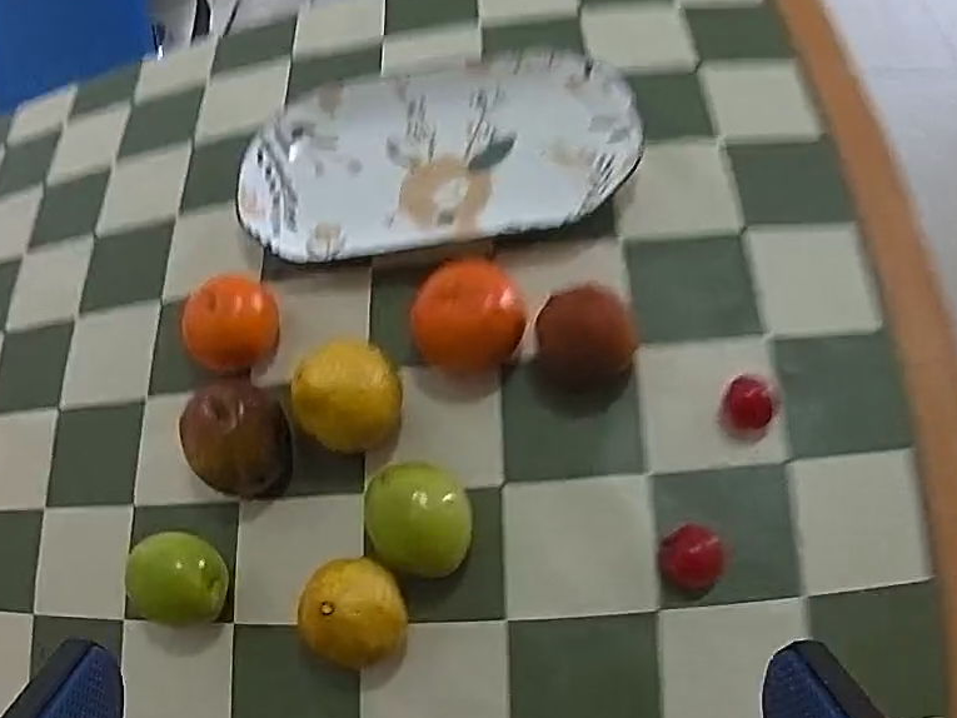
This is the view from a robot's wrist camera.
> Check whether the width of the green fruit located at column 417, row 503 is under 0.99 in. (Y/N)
N.
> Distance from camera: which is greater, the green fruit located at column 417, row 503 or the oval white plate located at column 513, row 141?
The oval white plate.
